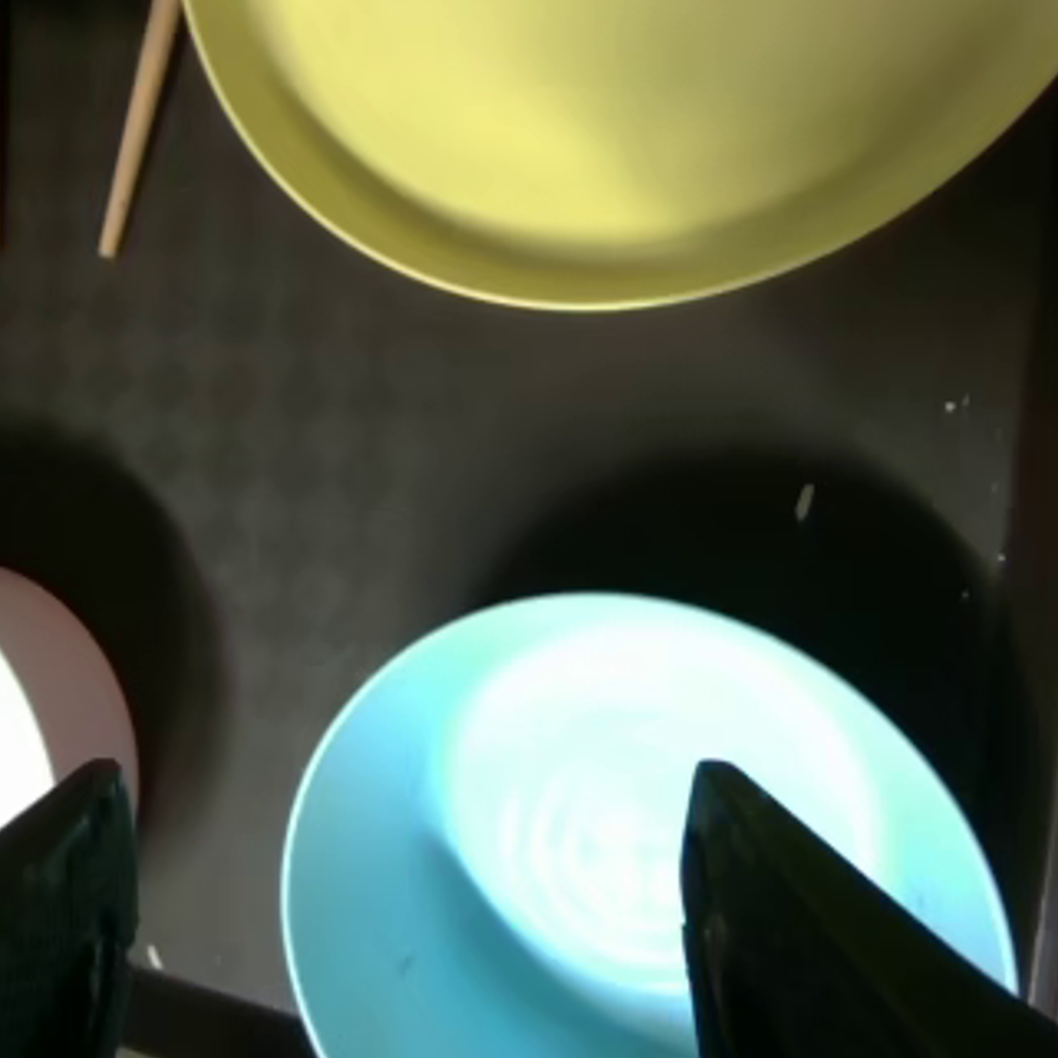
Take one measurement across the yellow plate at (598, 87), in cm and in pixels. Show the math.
Physical span ≈ 15.4 cm
Opposite edges: (219, 92), (1036, 92)
Apparent span = 1036 - 219 = 817 px
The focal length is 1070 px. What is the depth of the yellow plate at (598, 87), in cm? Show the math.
Distance = focal length · physical span / apparent span = 1070 · 15.4 / 817 = 20.2 cm
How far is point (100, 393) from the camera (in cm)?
26.3
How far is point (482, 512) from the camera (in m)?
0.23
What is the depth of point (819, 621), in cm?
20.6
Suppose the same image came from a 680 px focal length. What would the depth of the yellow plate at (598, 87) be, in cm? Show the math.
Distance = focal length · physical span / apparent span = 680 · 15.4 / 817 = 12.8 cm
